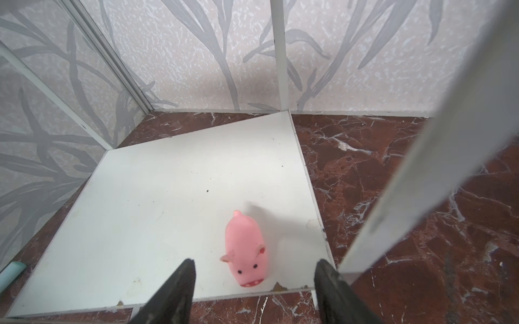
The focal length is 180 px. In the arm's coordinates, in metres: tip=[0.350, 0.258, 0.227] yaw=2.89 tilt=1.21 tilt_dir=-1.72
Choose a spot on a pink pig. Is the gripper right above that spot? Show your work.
Pink pig: at (246, 258)
Where the gripper would land: (269, 288)
Gap right in the image ≈ -0.011 m
Gap up in the image ≈ 0.013 m
Image right, in the arm's axes = (cos(yaw), sin(yaw)) = (cos(2.89), sin(2.89)) = (-0.969, 0.249)
Image up, in the arm's axes = (-sin(yaw), cos(yaw)) = (-0.249, -0.969)
Move = gap right × image right + gap up × image up = -0.011 × (-0.969, 0.249) + 0.013 × (-0.249, -0.969) = (0.007, -0.015) m
Target = tip + move = (0.350, 0.258) + (0.007, -0.015) = (0.357, 0.243) m
Length of the move = √(0.007² + (-0.015)²) = 0.017 m
Lined up (within 0.02 m)? 0.017 < 0.02, so yes
